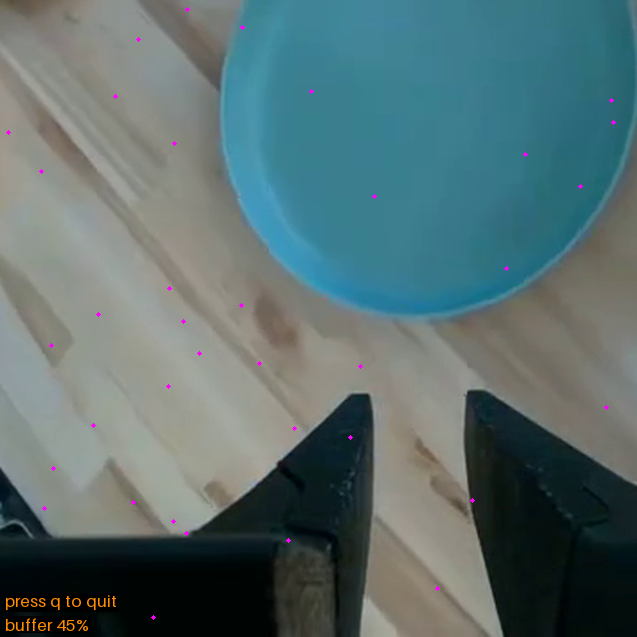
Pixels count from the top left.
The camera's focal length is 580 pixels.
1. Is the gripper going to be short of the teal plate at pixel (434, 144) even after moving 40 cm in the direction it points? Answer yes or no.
no
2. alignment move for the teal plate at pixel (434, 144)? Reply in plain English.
It needs 2.1 cm right and 3.9 cm up.
